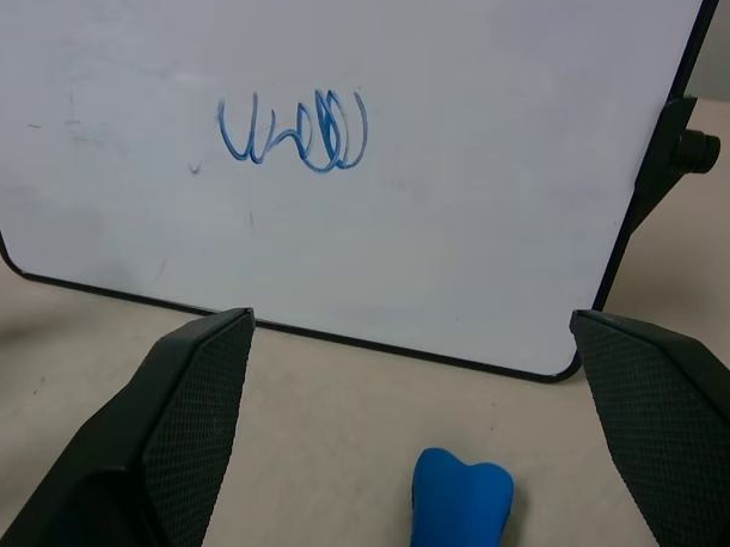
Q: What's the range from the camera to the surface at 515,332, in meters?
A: 0.196 m
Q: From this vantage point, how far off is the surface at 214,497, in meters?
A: 0.077 m
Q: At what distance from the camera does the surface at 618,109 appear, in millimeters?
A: 152 mm
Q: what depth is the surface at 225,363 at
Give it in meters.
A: 0.084 m
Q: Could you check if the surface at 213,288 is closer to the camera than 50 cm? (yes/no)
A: Yes
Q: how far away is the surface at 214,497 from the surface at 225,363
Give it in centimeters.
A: 2.2 cm
